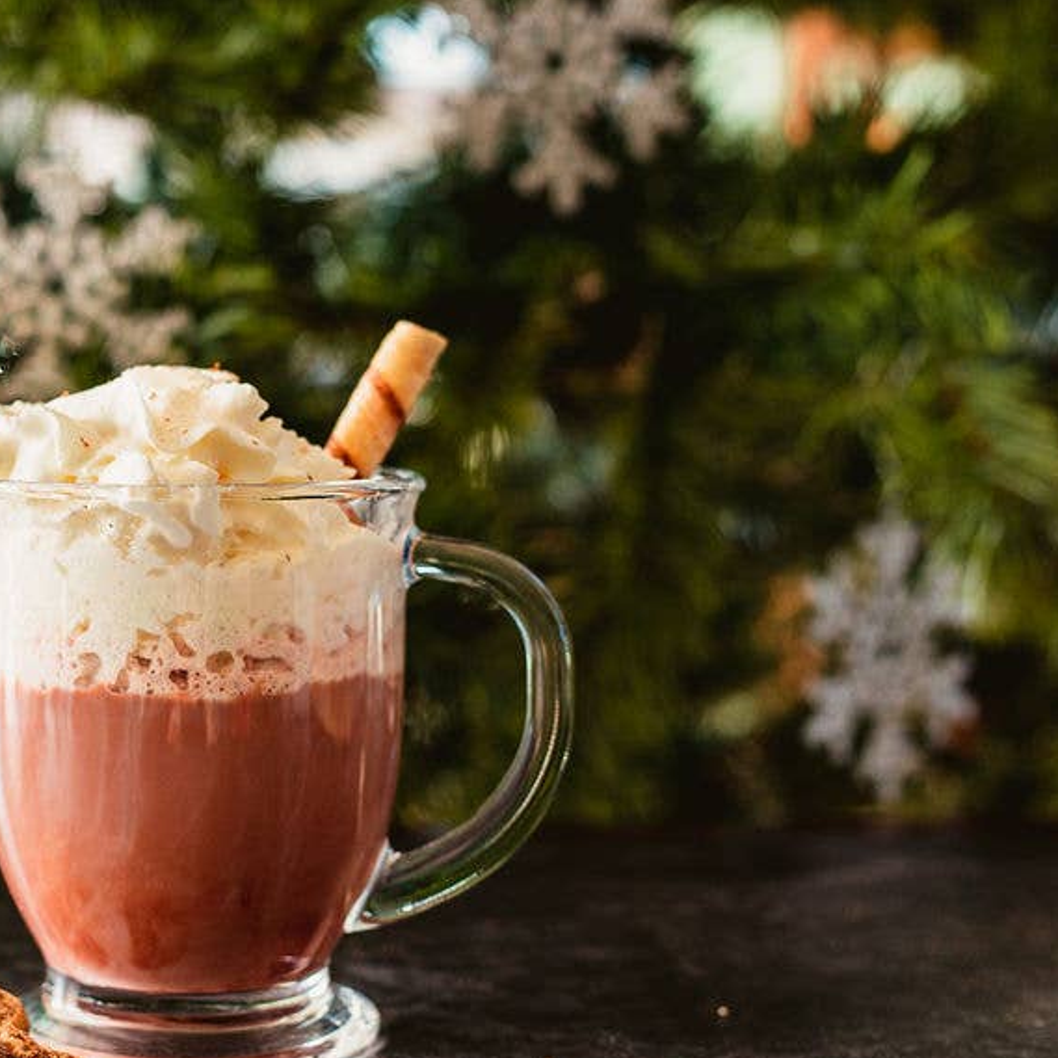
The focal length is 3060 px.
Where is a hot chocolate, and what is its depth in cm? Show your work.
Position in the image: (177, 683)
Edges: (144, 369), (218, 990)
Apparent span = sqrt((218 - 144)^2 + (990 - 369)^2) = 625 px
Actual span ≈ 12.6 cm
Distance = focal length * actual span / apparent span = 3060 * 12.6 / 625 = 61.7 cm
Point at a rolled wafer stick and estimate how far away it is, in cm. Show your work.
Position in the image: (385, 396)
Edges: (346, 463), (424, 328)
Apparent span = sqrt((424 - 346)^2 + (463 - 328)^2) = 156 px
Actual span ≈ 3.2 cm
Distance = focal length * actual span / apparent span = 3060 * 3.2 / 156 = 62.8 cm
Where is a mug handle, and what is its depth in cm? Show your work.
Position in the image: (532, 752)
Edges: (437, 904), (525, 566)
Apparent span = sqrt((525 - 437)^2 + (904 - 566)^2) = 349 px
Actual span ≈ 7.4 cm
Distance = focal length * actual span / apparent span = 3060 * 7.4 / 349 = 64.9 cm
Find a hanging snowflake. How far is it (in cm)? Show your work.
Position in the image: (884, 655)
Edges: (884, 517), (887, 800)
Apparent span = sqrt((887 - 884)^2 + (800 - 517)^2) = 283 px
Actual span ≈ 9.1 cm
Distance = focal length * actual span / apparent span = 3060 * 9.1 / 283 = 98.4 cm
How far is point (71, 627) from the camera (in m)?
0.610
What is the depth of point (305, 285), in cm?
87.0
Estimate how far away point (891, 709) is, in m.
0.990
